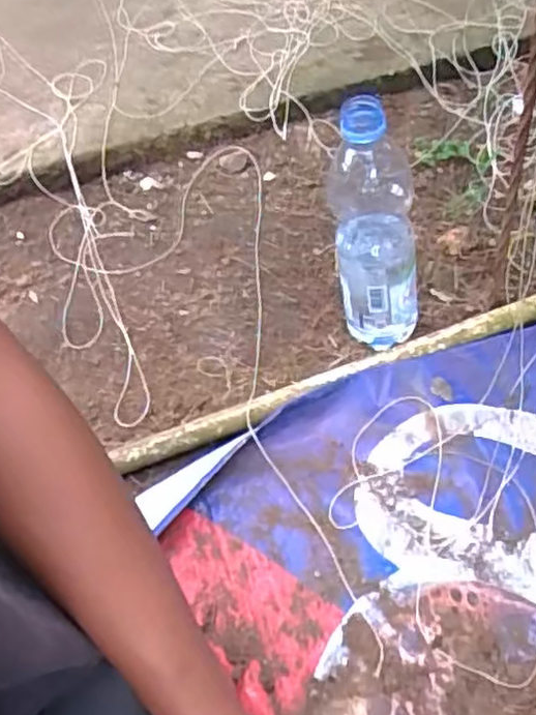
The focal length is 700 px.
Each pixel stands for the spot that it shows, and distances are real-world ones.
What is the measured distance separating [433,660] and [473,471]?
0.15 m

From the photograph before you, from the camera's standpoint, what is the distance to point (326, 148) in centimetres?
82.9

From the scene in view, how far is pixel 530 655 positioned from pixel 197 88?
2.357 ft

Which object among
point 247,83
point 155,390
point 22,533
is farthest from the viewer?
point 247,83

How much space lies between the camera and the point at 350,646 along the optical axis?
0.51 metres

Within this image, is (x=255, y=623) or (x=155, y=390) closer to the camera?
(x=255, y=623)

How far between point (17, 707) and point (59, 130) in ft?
2.07

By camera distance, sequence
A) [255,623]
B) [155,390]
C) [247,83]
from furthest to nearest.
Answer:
1. [247,83]
2. [155,390]
3. [255,623]

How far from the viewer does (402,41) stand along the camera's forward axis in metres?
0.87

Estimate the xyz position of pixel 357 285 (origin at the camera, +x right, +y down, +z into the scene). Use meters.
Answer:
(0.079, -0.062, 0.598)

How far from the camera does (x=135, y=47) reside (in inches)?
36.85

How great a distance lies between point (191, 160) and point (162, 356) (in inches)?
10.54

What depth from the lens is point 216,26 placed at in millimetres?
938

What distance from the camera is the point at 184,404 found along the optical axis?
64.4 centimetres

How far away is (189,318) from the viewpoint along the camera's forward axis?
710 mm

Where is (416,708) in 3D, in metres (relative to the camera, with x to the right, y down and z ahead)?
(0.106, 0.249, 0.478)

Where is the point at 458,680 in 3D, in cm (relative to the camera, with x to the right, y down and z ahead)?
(13.8, 23.1, 48.1)

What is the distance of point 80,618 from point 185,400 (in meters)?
0.31

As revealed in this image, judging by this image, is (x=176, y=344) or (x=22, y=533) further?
(x=176, y=344)

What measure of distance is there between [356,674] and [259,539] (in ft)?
0.42

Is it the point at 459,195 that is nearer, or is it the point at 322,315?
the point at 322,315

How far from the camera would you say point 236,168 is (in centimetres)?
81.9

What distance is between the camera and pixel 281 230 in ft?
2.50
